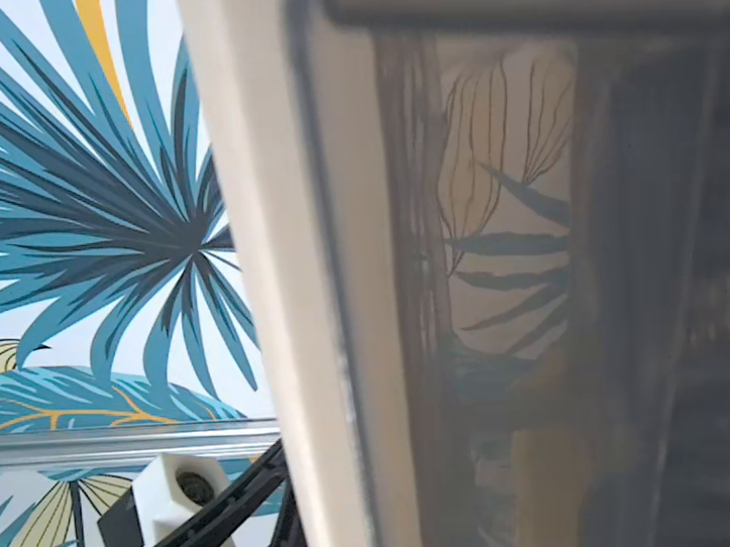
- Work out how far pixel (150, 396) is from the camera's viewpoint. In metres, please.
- ~0.859 m
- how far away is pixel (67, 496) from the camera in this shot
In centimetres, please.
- ~90.7 cm
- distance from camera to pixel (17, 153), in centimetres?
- ~62.5 cm
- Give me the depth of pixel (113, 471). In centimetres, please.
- ~91.3 cm
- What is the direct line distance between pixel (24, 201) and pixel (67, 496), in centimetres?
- ~39.8 cm
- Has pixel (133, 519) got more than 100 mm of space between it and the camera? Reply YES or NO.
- YES
